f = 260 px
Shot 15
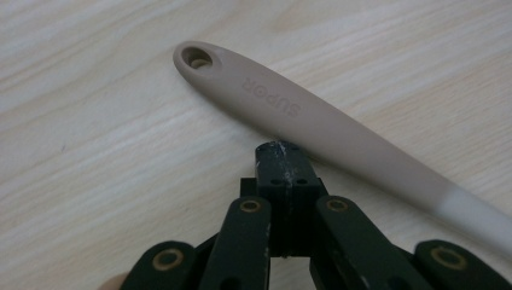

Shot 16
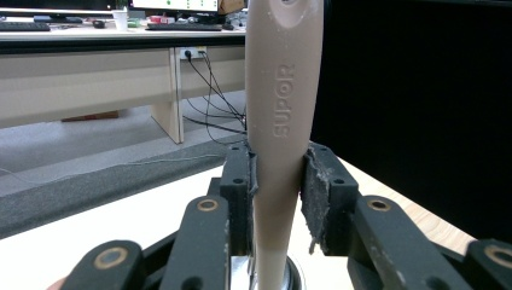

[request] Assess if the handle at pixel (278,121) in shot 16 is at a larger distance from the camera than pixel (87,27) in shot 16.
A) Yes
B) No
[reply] B) No
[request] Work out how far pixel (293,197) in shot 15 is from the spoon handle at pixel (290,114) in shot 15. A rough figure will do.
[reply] 1 in
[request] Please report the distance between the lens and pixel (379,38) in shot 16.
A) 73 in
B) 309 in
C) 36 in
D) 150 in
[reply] C) 36 in
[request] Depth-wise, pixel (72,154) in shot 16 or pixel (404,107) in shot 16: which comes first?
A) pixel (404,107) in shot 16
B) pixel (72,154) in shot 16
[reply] A) pixel (404,107) in shot 16
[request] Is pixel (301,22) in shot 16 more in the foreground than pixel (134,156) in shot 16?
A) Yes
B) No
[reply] A) Yes
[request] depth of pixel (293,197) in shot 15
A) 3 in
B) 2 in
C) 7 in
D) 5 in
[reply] A) 3 in
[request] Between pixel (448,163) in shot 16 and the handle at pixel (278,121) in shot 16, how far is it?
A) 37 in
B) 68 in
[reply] A) 37 in
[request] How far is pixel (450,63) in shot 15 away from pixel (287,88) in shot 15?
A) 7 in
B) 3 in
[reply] B) 3 in
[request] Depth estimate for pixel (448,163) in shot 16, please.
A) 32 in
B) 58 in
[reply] A) 32 in
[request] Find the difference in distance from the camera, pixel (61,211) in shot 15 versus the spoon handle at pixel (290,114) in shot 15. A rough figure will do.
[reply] 1 in
